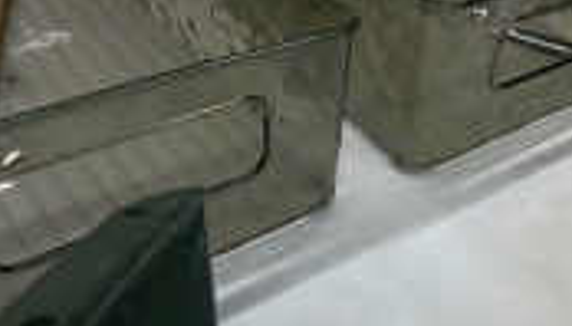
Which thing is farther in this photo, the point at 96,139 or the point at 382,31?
the point at 382,31

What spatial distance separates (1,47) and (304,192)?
16.4cm

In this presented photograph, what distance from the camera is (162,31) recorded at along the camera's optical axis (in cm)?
35.3

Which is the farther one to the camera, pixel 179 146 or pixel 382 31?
pixel 179 146

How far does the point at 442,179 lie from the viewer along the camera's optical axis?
0.926ft

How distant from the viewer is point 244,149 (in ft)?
0.935

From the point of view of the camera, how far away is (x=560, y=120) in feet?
1.040

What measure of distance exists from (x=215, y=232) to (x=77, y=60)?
0.431 ft

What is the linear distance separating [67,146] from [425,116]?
131 mm

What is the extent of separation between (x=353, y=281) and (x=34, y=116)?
0.370 feet

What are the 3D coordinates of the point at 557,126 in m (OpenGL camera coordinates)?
(0.124, 0.017, -0.312)

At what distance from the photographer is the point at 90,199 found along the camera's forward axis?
0.267m

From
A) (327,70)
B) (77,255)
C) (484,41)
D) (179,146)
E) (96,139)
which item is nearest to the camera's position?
(77,255)

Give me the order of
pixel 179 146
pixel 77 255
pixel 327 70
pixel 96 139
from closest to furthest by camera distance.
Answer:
pixel 77 255, pixel 96 139, pixel 327 70, pixel 179 146

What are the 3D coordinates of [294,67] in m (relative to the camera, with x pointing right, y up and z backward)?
(0.003, 0.028, -0.215)

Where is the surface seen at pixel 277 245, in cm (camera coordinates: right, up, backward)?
(-0.2, -2.9, -25.4)

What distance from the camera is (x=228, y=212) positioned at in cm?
23.6

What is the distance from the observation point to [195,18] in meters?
0.321

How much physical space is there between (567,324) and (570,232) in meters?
0.047

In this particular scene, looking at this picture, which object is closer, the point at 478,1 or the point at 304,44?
the point at 304,44

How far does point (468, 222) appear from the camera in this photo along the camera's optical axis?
10.39 inches

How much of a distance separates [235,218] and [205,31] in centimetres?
10.8

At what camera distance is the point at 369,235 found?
0.848ft
